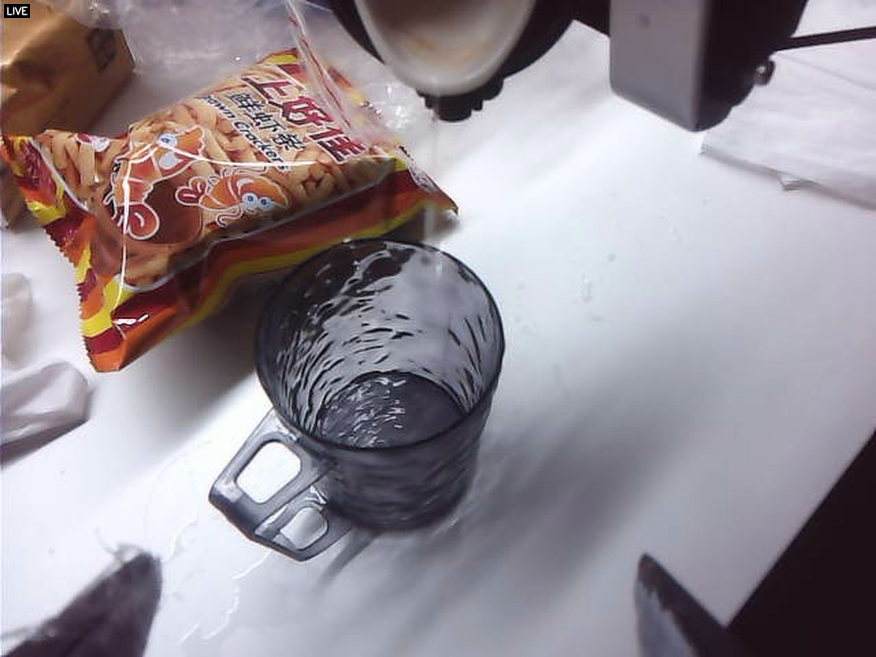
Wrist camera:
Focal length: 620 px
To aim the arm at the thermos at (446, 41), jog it 0.008 m to the right and 0.069 m up.
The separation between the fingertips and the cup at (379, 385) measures 0.177 m.
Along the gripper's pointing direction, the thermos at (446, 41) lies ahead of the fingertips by 0.078 m.
